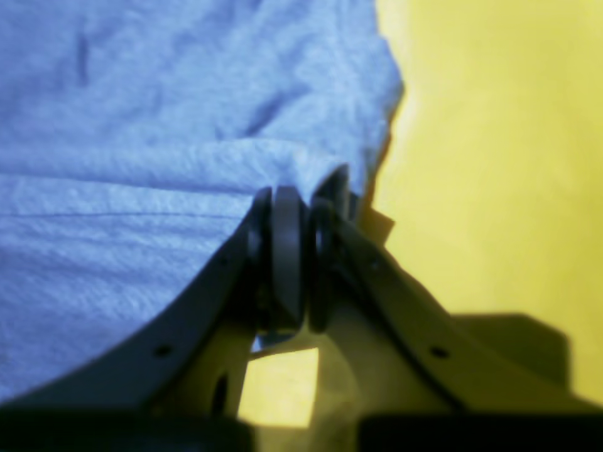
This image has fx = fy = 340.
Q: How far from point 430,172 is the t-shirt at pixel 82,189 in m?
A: 0.171
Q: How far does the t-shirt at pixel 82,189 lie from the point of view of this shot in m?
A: 0.172
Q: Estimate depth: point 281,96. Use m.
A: 0.172
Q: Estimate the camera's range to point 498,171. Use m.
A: 0.156
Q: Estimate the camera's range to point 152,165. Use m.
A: 0.169
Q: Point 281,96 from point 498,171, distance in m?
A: 0.108
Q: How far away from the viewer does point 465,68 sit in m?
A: 0.168
